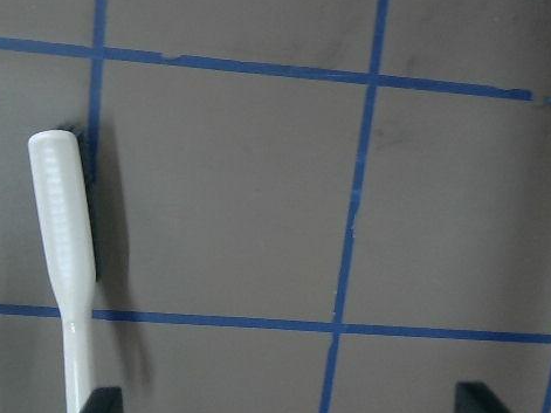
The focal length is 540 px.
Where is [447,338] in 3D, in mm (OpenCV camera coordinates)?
(171, 132, 550)

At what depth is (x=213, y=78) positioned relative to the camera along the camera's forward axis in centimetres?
47.0

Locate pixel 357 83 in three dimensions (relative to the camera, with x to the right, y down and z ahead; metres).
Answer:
(0.073, -0.110, 0.487)

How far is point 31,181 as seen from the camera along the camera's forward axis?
0.467m

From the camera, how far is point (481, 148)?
0.515 meters

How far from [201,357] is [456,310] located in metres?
0.255

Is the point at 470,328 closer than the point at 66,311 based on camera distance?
No

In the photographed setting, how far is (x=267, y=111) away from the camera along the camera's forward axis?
0.482 meters

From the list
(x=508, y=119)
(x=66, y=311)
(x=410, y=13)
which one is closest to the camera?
(x=66, y=311)

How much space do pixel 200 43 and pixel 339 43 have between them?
0.402 feet

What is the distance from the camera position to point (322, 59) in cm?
47.9

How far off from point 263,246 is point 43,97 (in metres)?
0.235

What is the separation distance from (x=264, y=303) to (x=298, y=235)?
0.241 ft

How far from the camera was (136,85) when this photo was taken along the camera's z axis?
1.516 ft

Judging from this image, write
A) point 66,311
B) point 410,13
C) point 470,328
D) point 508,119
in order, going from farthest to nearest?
point 470,328 > point 508,119 > point 410,13 > point 66,311

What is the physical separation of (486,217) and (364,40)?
20.6cm

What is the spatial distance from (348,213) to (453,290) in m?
0.134

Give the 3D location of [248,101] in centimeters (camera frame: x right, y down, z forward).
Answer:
(-2.4, -9.4, 47.8)

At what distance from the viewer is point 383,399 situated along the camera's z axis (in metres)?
0.555

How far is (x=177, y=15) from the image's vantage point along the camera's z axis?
0.455 metres

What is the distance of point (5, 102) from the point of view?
0.451 meters

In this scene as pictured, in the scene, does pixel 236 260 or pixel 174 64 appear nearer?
pixel 174 64

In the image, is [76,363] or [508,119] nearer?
[76,363]
